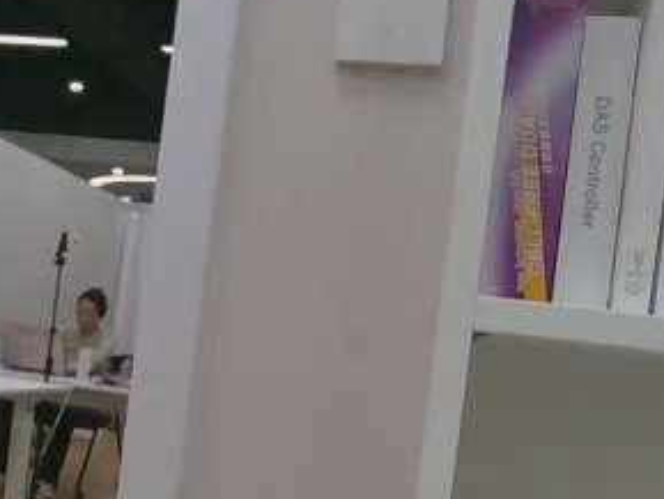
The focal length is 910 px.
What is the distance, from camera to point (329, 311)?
73.1cm

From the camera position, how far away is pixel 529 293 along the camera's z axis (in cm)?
53.3

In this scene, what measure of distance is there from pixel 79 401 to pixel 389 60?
11.653 feet

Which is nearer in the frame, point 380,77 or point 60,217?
point 380,77

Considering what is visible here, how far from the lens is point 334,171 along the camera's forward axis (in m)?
0.74

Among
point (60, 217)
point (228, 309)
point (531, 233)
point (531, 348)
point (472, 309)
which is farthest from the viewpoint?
point (60, 217)

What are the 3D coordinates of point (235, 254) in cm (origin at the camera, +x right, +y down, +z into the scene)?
(-8.1, 0.4, 74.6)

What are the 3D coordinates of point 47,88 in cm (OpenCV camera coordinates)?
(-203.9, -114.6, 641.7)

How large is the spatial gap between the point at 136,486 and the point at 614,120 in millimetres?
461

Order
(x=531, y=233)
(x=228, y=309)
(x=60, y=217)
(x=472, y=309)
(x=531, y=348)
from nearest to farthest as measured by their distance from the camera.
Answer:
(x=472, y=309) < (x=531, y=233) < (x=531, y=348) < (x=228, y=309) < (x=60, y=217)

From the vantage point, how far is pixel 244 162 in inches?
29.62

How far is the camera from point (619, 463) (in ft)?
2.25

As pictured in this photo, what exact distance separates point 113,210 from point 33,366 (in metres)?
2.45

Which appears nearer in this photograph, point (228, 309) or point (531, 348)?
point (531, 348)

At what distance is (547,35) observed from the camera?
0.55 meters

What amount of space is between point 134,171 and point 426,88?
5.56m

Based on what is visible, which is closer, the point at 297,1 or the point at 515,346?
the point at 515,346

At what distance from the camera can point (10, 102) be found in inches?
253.60

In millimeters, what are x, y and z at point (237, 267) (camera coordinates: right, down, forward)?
(-79, 16, 744)

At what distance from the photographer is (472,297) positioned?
474mm

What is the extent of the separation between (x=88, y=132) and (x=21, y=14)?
3.361 feet

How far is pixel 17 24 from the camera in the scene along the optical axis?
21.433 feet

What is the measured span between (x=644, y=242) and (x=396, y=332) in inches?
9.60
